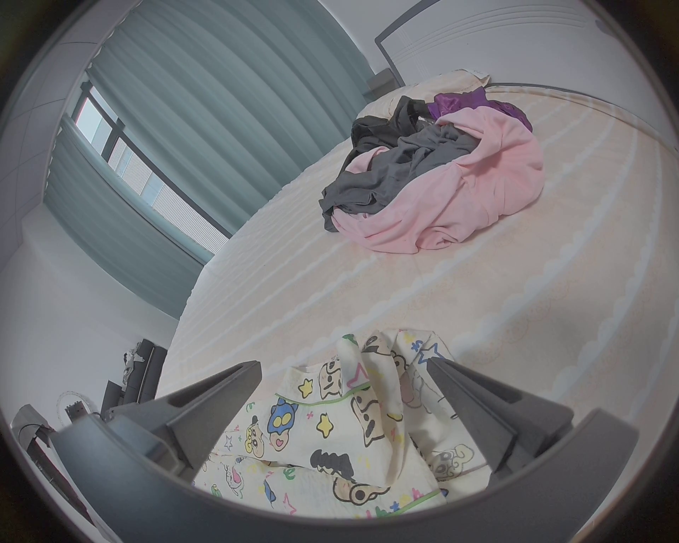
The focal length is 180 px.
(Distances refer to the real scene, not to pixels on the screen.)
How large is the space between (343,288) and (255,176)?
1.41 meters

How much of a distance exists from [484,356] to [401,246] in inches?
5.98

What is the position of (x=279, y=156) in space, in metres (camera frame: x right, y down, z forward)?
(-0.444, -0.863, 1.194)

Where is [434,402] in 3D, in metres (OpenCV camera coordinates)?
(0.077, 0.104, 0.118)

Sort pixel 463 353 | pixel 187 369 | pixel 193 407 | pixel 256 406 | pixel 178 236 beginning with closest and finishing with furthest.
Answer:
pixel 193 407
pixel 463 353
pixel 256 406
pixel 187 369
pixel 178 236

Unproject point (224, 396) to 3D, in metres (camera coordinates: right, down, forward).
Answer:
(-0.046, 0.050, 0.058)

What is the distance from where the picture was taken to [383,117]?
24.91 inches

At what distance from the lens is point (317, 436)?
123mm

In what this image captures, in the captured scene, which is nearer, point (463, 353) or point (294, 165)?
point (463, 353)

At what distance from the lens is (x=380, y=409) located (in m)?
0.10

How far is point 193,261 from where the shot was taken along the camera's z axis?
153.4 cm

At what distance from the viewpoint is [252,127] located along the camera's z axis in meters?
1.02

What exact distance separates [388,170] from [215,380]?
0.31m

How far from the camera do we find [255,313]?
0.35m

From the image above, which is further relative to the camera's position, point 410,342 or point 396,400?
point 410,342

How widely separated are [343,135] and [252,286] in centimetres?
137.1

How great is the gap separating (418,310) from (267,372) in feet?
0.73

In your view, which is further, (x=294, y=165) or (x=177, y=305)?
(x=177, y=305)

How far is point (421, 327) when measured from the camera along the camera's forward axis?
0.531 ft

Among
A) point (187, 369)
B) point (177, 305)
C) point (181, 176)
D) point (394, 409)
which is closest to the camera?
point (394, 409)

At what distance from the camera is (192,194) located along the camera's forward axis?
1.21 m

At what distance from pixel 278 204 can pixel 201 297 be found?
618 millimetres

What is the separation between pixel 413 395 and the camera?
129mm
